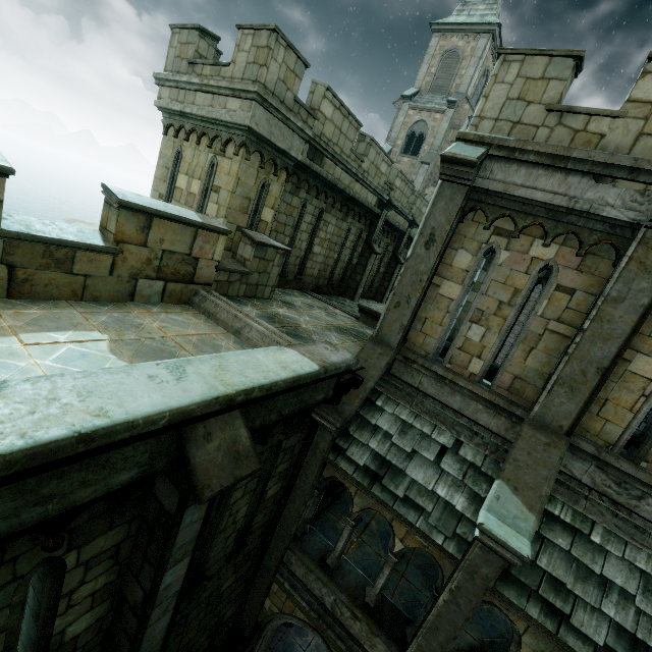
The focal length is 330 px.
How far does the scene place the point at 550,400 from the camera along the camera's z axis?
5484 mm

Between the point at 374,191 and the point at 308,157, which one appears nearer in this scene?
the point at 308,157

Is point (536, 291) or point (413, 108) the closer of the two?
point (536, 291)

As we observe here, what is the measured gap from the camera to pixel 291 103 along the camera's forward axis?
8219 millimetres

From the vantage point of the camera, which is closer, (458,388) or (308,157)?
(458,388)

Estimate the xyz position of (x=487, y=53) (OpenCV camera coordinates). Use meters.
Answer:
(13.16, -22.20, 26.56)

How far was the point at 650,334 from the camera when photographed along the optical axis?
5023 mm

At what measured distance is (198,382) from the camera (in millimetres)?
3334

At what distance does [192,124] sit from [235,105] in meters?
1.88

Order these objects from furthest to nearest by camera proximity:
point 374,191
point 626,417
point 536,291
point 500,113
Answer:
point 536,291
point 374,191
point 500,113
point 626,417

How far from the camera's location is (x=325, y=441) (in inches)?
251

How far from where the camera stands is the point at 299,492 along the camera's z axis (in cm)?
677

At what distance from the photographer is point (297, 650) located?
10.6 m

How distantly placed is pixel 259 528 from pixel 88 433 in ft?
18.4

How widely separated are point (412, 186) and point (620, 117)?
1122cm

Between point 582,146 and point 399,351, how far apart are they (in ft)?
15.0

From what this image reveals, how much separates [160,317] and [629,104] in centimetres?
830

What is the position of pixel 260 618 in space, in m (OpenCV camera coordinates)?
(-1.58, 7.04, 7.84)

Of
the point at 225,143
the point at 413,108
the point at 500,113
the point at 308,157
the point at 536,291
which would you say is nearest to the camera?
the point at 500,113

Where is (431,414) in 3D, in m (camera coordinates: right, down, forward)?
(2.11, 1.77, 6.53)

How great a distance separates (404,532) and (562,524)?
255 centimetres

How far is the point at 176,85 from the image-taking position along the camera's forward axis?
8695mm

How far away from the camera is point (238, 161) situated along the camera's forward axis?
8047 millimetres
